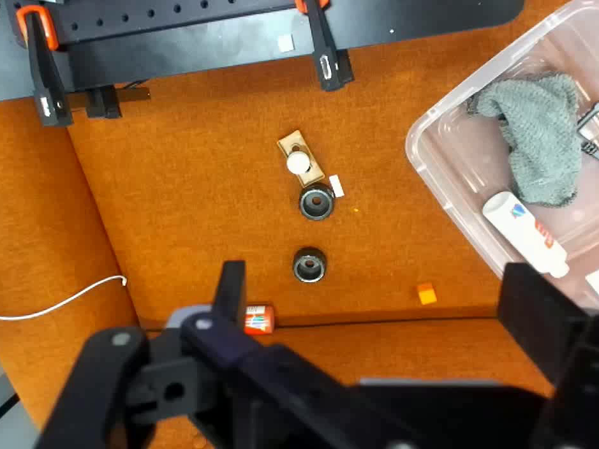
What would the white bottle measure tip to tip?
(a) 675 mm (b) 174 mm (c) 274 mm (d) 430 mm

b

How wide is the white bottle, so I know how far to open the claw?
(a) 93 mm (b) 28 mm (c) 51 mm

c

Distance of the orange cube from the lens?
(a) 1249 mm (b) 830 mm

b

